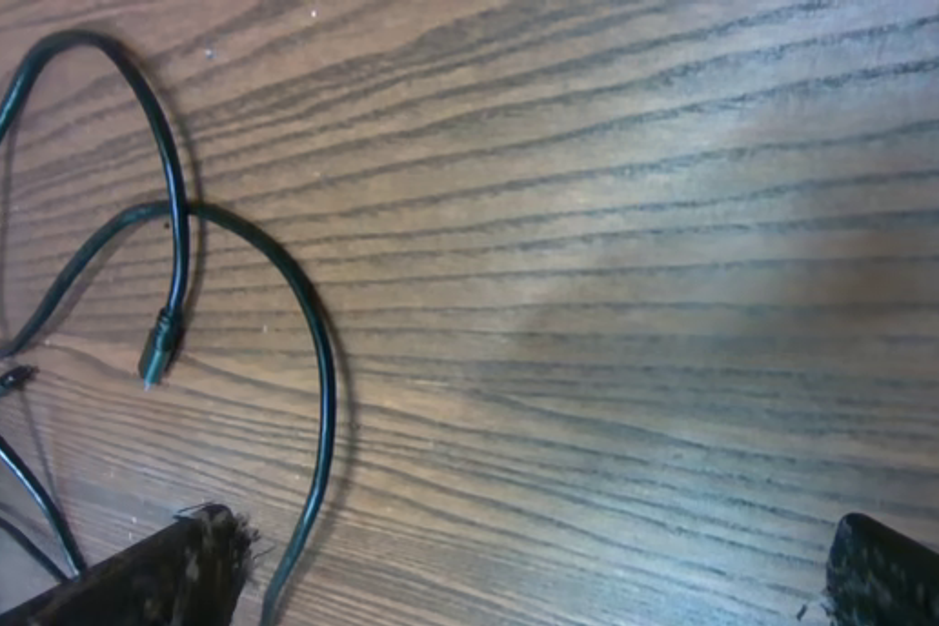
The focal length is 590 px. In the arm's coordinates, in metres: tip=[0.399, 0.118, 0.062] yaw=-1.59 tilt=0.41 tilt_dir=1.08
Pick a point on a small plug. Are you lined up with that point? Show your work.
Small plug: pixel (161, 346)
Where the gripper would land: (641, 398)
Gap right in the picture ≈ -0.183 m
Gap up in the picture ≈ -0.007 m (as if seen from straight overhead; perspective puts the point's pixel above the landing spot)
Picture right, in the arm's axes = (cos(yaw), sin(yaw)) = (cos(-1.59), sin(-1.59)) = (-0.019, -1.000)
Picture up, in the arm's axes = (-sin(yaw), cos(yaw)) = (1.000, -0.019)
Move = gap right × picture right + gap up × picture up = -0.183 × (-0.019, -1.000) + (-0.007) × (1.000, -0.019) = (-0.004, 0.183) m
Goal = tip + move = (0.399, 0.118) + (-0.004, 0.183) = (0.395, 0.301) m
Distance to move = √((-0.004)² + 0.183²) = 0.183 m
Lined up (within 0.02 m)? 0.183 ≥ 0.02, so no
